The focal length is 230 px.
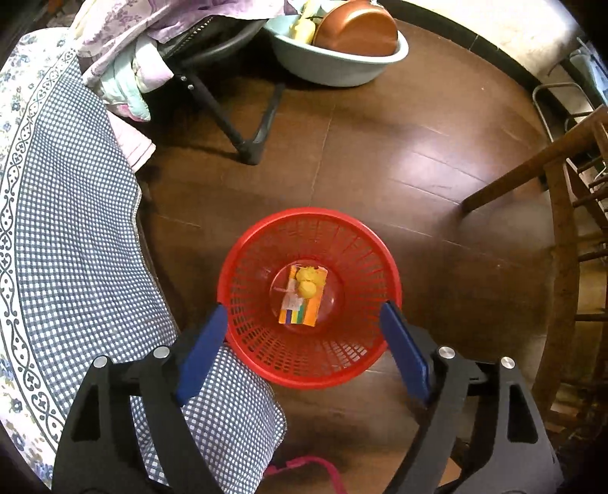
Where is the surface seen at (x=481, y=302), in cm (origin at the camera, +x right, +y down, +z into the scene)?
(41.7, 14.0, 42.5)

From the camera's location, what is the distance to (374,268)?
0.948ft

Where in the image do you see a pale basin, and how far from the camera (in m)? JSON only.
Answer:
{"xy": [342, 61], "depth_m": 0.388}

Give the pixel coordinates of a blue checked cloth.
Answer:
(68, 243)

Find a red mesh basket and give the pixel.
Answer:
[243,262]

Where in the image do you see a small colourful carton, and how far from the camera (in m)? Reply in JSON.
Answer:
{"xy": [302, 316], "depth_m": 0.391}

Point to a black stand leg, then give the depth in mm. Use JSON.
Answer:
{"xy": [247, 144], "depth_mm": 409}

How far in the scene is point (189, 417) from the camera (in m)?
0.135

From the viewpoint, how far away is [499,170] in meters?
0.500

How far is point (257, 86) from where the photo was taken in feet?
1.714

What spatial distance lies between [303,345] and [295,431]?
231 mm

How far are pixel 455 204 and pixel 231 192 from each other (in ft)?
1.679

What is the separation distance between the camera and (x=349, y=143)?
490 mm

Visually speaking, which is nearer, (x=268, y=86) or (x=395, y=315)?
(x=395, y=315)

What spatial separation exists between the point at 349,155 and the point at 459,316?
0.437 m

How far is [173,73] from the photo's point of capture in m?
0.204

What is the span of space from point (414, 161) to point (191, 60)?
49.4cm

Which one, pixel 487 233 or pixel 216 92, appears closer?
pixel 487 233

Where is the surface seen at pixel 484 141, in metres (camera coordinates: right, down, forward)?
(0.559, -0.317, 0.518)

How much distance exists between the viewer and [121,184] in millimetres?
258

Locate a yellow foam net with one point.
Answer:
(306, 284)

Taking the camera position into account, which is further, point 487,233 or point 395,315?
point 487,233

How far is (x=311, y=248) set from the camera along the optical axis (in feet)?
1.218
